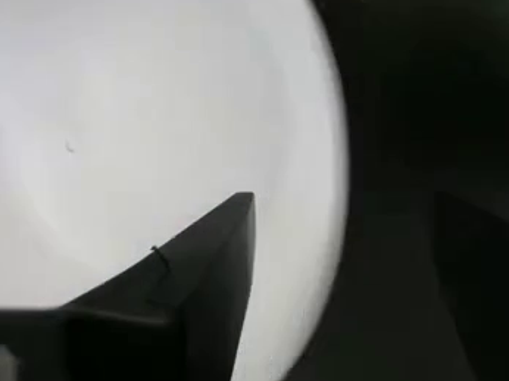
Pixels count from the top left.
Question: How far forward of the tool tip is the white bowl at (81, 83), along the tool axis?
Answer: 2.6 in.

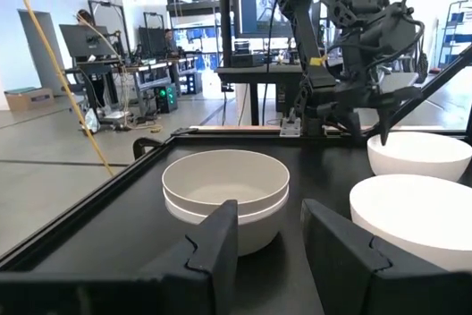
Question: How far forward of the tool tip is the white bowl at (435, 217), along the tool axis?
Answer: 8.9 in.

